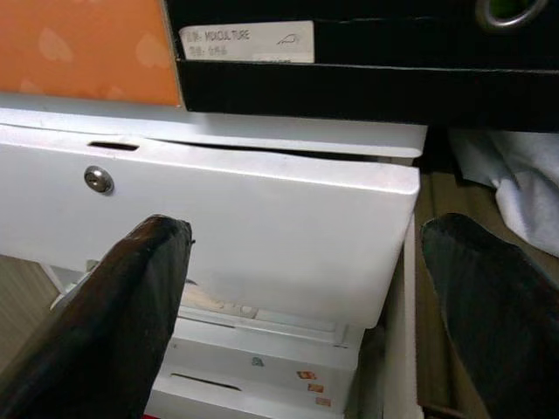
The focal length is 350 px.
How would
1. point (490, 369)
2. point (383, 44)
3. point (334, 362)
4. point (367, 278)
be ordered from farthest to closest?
point (334, 362)
point (367, 278)
point (383, 44)
point (490, 369)

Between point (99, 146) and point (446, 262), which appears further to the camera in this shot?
point (99, 146)

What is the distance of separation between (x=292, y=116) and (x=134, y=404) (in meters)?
0.153

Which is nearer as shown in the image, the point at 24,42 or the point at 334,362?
the point at 24,42

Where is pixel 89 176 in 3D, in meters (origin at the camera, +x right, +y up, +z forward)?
(-0.128, 0.019, 0.236)

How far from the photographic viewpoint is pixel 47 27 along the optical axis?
19.0 cm

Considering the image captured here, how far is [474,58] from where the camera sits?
0.152 metres

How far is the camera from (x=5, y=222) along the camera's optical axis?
0.296 meters

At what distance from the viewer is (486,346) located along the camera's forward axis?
7.2 cm

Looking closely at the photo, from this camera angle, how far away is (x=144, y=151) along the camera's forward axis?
0.733 ft

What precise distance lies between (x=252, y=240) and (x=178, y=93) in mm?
104

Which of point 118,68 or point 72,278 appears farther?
point 72,278

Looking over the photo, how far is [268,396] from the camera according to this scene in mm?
479

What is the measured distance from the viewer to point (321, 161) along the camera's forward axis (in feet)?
0.694

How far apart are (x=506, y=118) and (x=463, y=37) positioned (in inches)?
1.85

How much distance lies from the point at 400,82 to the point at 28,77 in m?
0.215

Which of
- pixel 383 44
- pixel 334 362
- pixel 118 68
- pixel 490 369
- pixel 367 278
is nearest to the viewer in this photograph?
pixel 490 369

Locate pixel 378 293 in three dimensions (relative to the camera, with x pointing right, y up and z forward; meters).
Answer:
(0.070, -0.063, 0.249)

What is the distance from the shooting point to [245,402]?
1.581 ft

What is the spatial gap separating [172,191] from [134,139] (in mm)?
43

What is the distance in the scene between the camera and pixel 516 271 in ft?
0.219

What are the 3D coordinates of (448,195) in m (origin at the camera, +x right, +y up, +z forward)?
(0.113, 0.006, 0.236)

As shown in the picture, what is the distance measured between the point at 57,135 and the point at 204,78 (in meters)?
0.126
